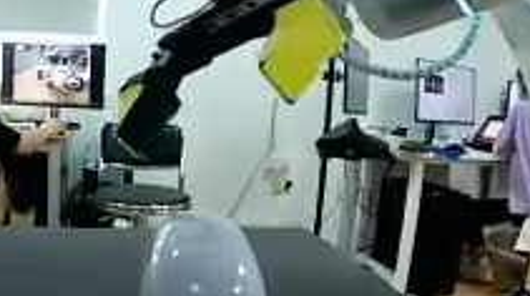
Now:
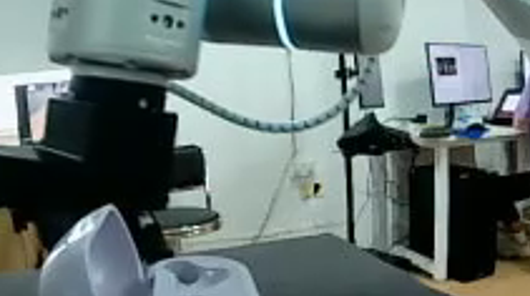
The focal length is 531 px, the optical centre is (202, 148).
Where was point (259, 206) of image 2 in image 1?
[229, 195]
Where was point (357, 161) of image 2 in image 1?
[333, 164]
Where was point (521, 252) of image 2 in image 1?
[482, 276]
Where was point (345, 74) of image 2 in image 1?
[333, 76]
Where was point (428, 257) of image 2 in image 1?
[389, 268]
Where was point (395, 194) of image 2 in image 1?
[365, 202]
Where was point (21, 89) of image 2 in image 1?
[9, 46]
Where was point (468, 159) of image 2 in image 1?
[442, 178]
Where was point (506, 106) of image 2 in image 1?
[487, 131]
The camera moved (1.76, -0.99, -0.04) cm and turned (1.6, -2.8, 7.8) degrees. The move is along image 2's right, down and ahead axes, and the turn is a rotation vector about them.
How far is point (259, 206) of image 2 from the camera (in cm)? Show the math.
Same point in image 1: (229, 195)
Lens distortion: small
Without the rotation = (229, 195) rotated by (-1.6, 2.8, -7.8) degrees = (262, 204)
Parallax in x = 262 − 259 = 3 px, too small to triangulate
Depth ≈ 306.6 cm
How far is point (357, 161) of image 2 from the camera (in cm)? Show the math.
Same point in image 1: (333, 164)
Lens distortion: small
Without the rotation = (333, 164) rotated by (-1.6, 2.8, -7.8) degrees = (363, 159)
Parallax in x = 363 − 357 = 6 px, too small to triangulate
Depth ≈ 306.2 cm
